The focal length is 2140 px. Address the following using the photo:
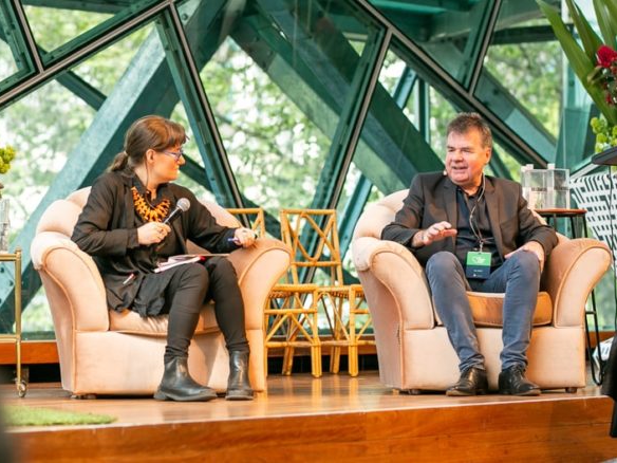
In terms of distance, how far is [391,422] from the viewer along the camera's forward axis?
653cm

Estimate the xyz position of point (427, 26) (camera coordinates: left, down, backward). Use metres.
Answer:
(-0.79, -1.37, -14.34)

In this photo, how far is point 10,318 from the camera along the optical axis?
11367 millimetres

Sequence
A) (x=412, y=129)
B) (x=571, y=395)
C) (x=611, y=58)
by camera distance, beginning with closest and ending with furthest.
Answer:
(x=571, y=395)
(x=611, y=58)
(x=412, y=129)

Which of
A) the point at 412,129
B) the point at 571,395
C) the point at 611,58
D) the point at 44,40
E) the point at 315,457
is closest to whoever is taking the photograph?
the point at 315,457

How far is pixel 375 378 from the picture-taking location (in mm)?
10473

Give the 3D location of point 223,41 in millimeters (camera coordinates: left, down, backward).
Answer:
(512, -1141, -12895)

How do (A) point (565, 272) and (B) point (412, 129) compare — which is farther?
(B) point (412, 129)

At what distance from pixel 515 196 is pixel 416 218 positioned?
436 millimetres

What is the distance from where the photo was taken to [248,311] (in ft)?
26.2

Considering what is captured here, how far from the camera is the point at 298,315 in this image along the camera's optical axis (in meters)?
12.1

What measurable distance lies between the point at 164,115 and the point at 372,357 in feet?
6.10

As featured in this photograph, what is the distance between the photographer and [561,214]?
930 cm

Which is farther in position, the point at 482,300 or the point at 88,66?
the point at 88,66

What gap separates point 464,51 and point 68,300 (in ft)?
24.2

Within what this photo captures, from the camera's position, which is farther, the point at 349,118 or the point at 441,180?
the point at 349,118

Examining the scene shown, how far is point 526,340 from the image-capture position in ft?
25.0

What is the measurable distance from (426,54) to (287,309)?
3.09m

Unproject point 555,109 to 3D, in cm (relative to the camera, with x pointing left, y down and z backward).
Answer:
(-174, -86, -1521)

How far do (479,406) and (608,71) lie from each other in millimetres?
3858

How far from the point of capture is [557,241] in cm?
842

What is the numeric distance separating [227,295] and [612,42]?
4106mm

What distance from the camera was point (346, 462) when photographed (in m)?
6.27
